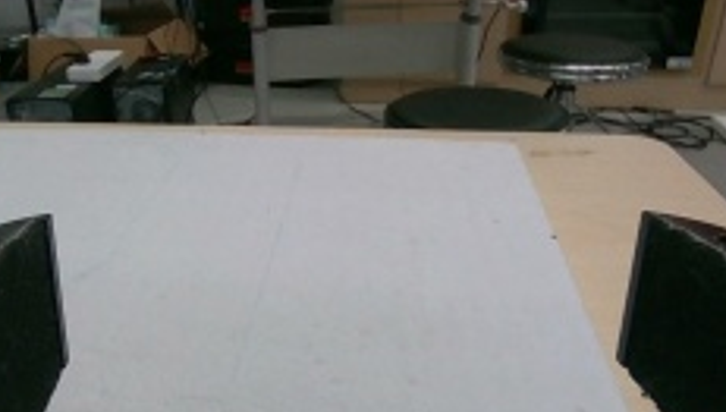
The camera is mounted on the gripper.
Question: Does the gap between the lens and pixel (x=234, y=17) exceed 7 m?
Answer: no

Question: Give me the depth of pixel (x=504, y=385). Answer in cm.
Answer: I'd say 22.5 cm.

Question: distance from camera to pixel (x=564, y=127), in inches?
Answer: 47.2 in.

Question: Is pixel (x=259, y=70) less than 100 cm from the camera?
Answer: no

